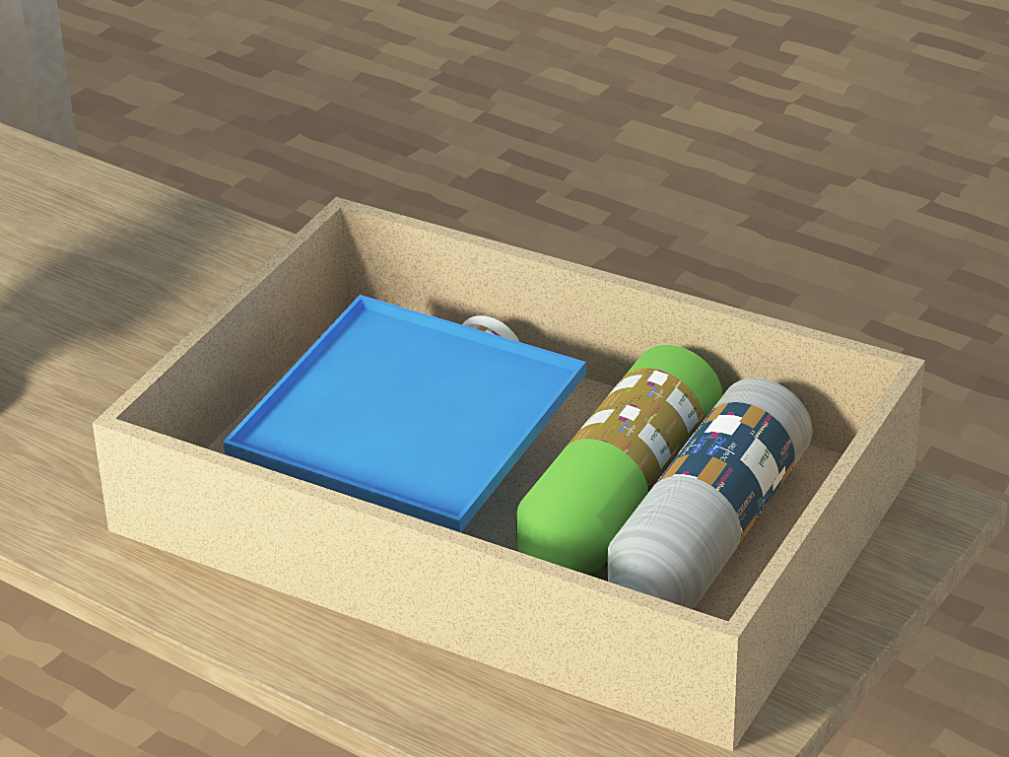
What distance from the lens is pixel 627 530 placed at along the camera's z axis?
6.812 feet

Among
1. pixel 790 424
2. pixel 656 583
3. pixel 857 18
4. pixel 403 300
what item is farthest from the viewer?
pixel 857 18

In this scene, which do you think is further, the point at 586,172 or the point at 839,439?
the point at 586,172

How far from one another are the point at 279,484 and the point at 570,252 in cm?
212.5

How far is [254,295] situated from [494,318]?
0.223 metres

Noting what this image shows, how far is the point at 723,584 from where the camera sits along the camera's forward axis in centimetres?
214.0

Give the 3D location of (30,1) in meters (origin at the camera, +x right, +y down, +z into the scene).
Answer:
(-0.766, -0.608, 4.066)

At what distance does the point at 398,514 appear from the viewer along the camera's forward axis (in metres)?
2.042

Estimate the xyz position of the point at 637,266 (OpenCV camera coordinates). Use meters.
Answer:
(0.217, -0.183, 4.122)

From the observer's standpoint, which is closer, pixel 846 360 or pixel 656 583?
pixel 656 583

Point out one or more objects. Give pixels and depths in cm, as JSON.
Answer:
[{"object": "tray", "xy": [407, 411], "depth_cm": 222.8}]

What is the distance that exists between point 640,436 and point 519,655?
9.51 inches

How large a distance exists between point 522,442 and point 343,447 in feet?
0.518

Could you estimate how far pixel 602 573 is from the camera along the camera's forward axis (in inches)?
84.86

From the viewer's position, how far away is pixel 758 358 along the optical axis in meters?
2.266

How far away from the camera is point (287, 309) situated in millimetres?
2373

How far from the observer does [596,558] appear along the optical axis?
211.2cm

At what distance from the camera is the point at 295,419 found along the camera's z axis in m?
2.228
